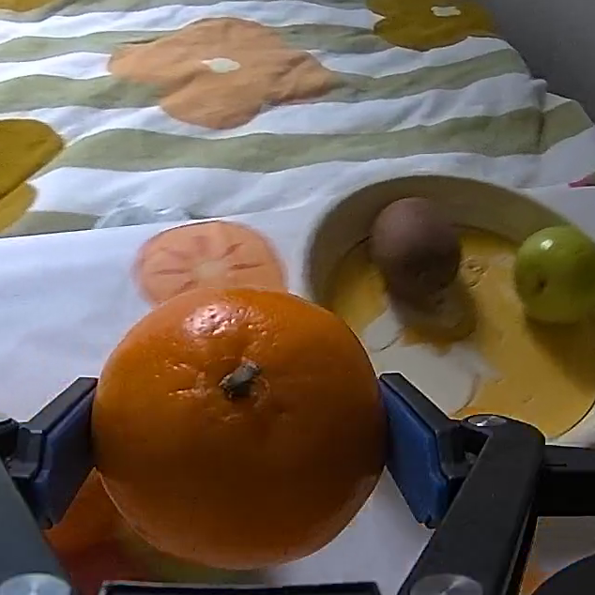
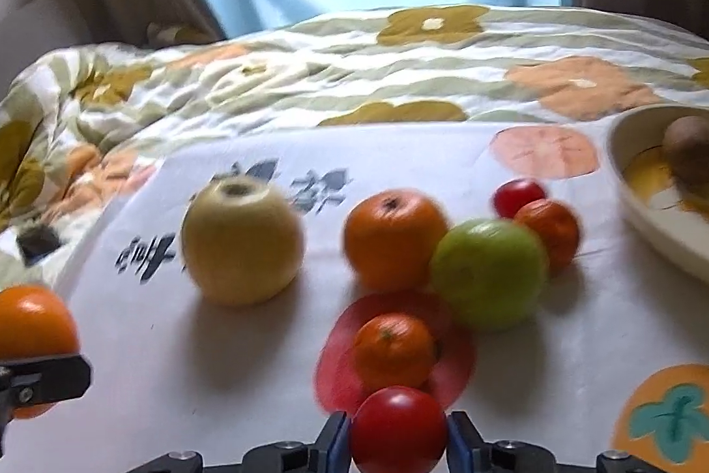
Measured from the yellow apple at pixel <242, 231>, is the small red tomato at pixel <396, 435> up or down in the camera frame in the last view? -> down
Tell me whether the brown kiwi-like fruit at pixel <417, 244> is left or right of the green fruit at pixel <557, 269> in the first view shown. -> left
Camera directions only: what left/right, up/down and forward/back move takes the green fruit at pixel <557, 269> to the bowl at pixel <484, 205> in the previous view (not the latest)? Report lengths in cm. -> 2 to the left, 4 up, 8 forward
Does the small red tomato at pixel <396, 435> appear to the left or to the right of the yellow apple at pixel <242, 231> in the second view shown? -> right
